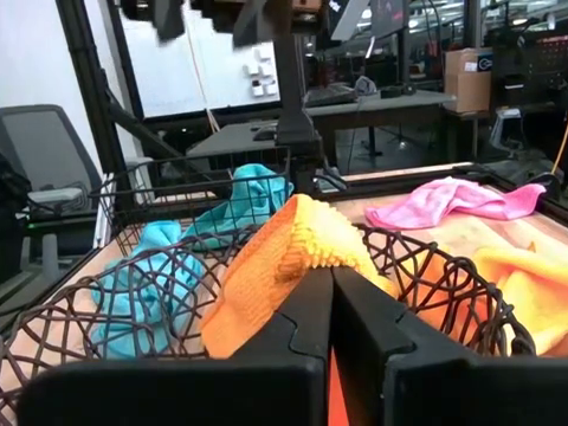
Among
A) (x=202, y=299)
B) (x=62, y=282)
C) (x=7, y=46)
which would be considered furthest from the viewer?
(x=7, y=46)

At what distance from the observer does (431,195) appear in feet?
2.197

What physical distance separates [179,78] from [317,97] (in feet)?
8.355

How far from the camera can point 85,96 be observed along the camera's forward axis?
0.714 metres

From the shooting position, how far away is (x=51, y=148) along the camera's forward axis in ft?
7.100

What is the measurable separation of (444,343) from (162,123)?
3783 millimetres

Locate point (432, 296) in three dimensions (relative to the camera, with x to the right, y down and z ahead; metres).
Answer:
(0.114, 0.064, 0.291)

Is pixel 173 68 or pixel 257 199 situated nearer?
pixel 257 199

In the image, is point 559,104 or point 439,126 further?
point 439,126

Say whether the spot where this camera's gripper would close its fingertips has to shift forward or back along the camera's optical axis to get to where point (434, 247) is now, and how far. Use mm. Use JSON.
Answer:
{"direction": "forward", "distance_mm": 177}

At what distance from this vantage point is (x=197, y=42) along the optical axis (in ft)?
11.300

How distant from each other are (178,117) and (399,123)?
284.2 cm

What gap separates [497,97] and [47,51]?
10.251 feet

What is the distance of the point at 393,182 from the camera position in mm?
835

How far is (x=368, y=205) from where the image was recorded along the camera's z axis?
0.745 metres

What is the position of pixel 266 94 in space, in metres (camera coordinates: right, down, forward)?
(-0.164, -1.159, 3.758)

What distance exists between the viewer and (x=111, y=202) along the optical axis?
766 millimetres

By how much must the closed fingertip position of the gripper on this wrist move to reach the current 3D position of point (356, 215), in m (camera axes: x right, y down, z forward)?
(0.120, -0.014, 0.592)

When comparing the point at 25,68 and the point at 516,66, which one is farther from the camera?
the point at 25,68

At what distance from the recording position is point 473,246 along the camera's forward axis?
0.526 m

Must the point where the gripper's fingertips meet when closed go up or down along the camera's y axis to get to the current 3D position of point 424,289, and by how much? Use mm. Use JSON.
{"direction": "down", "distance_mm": 42}

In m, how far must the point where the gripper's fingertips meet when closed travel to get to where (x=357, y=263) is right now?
0.009

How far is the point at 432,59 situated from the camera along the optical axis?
3076mm

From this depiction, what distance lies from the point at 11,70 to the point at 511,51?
3.317 m

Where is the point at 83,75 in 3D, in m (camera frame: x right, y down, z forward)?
(-0.362, -0.249, 0.701)

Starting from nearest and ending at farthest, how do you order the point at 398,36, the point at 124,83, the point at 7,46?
the point at 398,36 < the point at 7,46 < the point at 124,83

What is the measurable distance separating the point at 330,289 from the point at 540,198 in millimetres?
678
